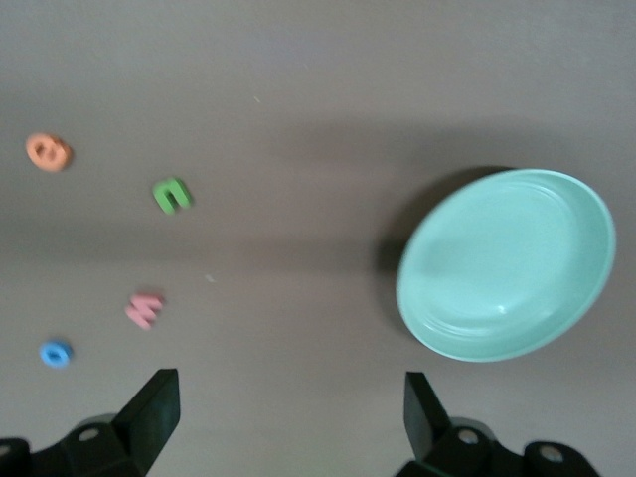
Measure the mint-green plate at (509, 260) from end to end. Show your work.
True span ~ 19.8 cm
Opposite edges: (402, 316), (609, 213)
Apparent span = sqrt((609 - 402)**2 + (316 - 213)**2) = 231 px
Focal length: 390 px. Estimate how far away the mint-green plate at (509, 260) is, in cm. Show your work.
Depth = focal length * true span / apparent span = 390 * 19.8 / 231 = 33.4 cm
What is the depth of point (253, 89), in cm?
28.8
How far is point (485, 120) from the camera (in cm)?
31.1
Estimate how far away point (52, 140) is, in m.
0.284
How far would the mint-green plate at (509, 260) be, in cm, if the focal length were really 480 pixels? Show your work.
Depth = focal length * true span / apparent span = 480 * 19.8 / 231 = 41.1 cm
